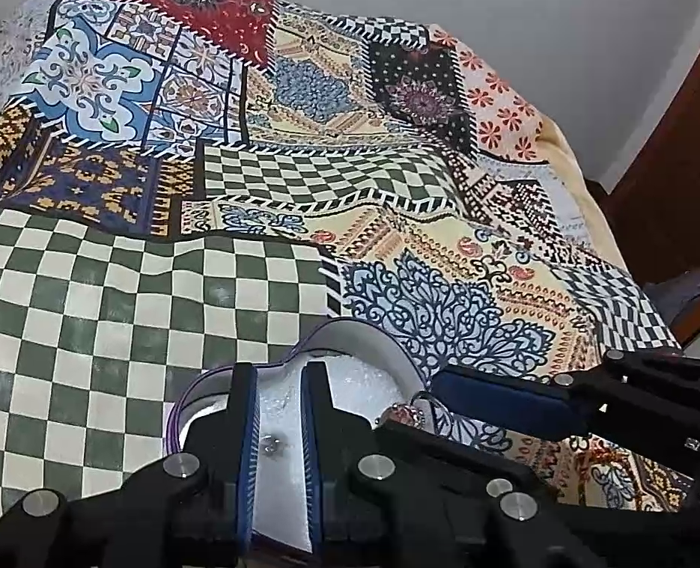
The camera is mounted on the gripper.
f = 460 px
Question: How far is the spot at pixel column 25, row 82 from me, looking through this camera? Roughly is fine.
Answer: It's 24 cm away.

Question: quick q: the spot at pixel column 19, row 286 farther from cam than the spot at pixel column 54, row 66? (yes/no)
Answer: No

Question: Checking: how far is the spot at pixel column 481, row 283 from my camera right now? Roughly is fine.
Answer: About 28 cm.

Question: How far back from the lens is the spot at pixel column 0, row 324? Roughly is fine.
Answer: It's 14 cm away.

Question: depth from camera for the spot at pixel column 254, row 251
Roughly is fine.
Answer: It's roughly 22 cm from the lens.

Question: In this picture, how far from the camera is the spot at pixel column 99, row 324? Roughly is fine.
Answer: Somewhere near 16 cm.

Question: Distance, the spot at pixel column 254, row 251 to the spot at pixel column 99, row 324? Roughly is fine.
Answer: Straight line: 8 cm.

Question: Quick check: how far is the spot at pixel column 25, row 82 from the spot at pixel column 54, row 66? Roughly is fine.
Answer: The distance is about 4 cm.

